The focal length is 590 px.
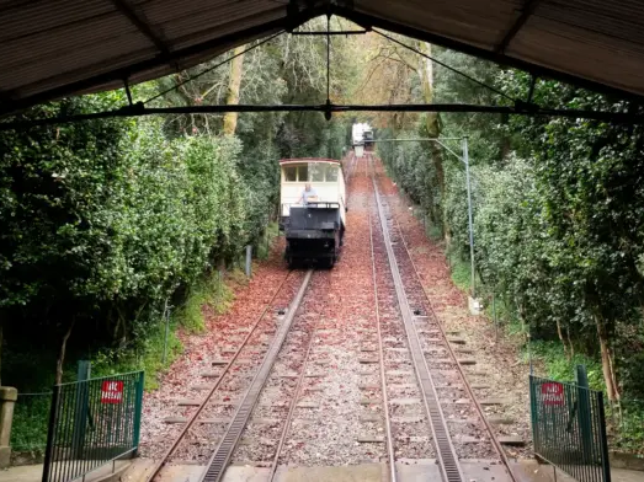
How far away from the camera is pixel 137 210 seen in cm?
1153

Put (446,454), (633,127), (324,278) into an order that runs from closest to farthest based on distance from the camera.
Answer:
(633,127) < (446,454) < (324,278)

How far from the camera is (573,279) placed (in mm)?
9353

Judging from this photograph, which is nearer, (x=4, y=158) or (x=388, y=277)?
(x=4, y=158)

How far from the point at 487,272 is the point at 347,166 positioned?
6144 centimetres

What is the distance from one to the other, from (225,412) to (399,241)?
24.9 meters

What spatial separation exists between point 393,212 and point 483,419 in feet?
124

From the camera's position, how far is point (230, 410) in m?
11.0

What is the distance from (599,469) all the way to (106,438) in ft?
20.0

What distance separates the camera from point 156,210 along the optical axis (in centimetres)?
1322

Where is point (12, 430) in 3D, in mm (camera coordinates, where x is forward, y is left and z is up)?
(9006, 4638, -2856)

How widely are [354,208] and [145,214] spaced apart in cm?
3807

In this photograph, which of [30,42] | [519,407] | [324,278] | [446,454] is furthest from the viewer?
[324,278]

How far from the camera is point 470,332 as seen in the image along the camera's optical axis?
1686 cm

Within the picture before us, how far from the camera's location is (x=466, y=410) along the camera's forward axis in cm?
1103

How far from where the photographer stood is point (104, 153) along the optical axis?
8.99m

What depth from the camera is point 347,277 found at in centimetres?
2480

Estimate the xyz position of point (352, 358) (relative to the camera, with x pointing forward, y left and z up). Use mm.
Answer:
(14411, -749, -2854)

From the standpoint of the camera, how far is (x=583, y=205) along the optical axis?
828 cm

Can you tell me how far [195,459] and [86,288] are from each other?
307cm

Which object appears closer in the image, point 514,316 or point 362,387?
point 362,387

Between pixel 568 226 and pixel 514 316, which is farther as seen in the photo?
pixel 514 316

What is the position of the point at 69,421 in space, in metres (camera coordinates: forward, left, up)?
(7.00, 2.95, -2.11)
